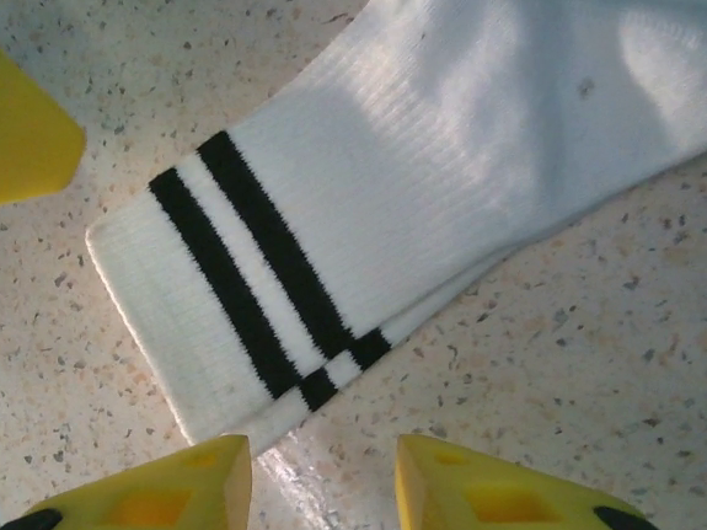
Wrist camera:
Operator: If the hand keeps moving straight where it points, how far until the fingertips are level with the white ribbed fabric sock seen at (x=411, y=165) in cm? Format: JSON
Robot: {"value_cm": 5.9}
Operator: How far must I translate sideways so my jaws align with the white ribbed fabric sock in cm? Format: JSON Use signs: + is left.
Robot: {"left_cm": -2.4}
